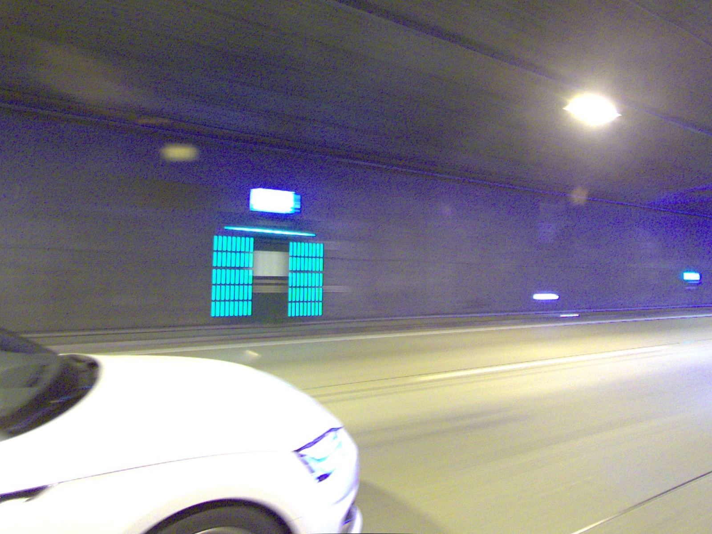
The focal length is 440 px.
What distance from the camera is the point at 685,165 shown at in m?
14.0

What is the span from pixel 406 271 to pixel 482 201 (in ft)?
12.1

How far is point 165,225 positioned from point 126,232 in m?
0.75

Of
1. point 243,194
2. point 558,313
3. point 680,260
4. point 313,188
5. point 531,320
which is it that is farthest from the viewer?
point 680,260

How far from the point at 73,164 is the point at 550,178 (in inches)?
545

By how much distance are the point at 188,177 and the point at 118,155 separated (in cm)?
137

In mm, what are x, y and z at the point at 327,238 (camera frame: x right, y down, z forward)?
(-725, -717, 11381)

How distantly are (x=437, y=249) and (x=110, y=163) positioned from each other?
8.61 meters

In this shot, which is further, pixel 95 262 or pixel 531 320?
pixel 531 320

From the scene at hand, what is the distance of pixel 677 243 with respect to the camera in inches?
772

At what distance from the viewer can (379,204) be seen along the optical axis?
1215 cm

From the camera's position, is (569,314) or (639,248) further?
(639,248)

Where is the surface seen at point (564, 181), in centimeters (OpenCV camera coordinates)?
(737, -292, 1539)

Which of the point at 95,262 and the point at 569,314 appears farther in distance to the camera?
the point at 569,314

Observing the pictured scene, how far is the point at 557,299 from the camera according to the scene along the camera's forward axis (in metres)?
15.7

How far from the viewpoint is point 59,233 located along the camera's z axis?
8606 mm

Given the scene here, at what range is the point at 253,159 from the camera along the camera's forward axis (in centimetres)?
1049

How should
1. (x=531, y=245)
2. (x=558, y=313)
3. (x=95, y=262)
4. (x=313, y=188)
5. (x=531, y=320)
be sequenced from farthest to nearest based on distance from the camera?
(x=531, y=245) > (x=558, y=313) > (x=531, y=320) > (x=313, y=188) > (x=95, y=262)

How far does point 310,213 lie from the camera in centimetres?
1117

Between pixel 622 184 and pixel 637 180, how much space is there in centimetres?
49

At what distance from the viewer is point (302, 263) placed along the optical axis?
11.0m

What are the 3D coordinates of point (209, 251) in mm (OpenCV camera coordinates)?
(-3292, -334, 9971)

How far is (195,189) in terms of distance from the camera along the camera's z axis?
387 inches
